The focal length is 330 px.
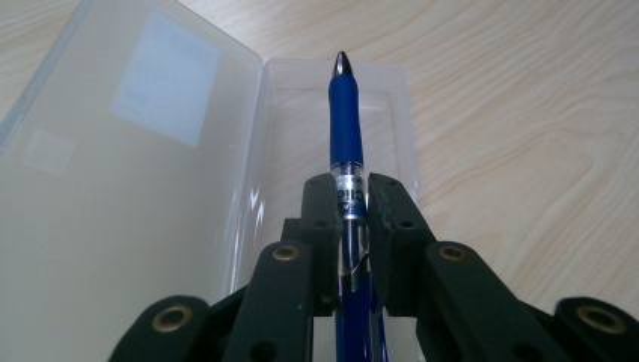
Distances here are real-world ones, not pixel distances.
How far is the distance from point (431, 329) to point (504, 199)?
4.26 inches

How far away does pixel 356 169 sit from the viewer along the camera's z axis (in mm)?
105

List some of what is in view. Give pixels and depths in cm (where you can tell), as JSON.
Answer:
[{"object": "open clear plastic case", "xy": [151, 151]}, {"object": "blue pen", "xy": [344, 113], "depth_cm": 11.4}]

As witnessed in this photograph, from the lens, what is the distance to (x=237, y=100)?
0.148 meters

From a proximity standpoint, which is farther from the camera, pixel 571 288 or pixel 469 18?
pixel 469 18

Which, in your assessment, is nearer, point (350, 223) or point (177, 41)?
point (350, 223)

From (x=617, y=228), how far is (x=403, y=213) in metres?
0.138

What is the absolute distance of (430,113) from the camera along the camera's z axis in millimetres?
179

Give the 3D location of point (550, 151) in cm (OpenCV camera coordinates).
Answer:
(12.1, -1.6, 17.0)

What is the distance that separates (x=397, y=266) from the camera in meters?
0.076

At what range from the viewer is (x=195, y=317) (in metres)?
0.057

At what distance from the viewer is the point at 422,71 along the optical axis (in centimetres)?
19.4

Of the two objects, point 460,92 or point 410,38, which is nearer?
point 460,92

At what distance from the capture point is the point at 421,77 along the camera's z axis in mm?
192

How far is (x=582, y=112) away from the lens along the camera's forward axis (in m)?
0.184

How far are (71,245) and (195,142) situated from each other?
5.4 cm

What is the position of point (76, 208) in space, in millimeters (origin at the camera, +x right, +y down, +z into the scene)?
(-70, 8, 93)

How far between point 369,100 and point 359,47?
43 mm
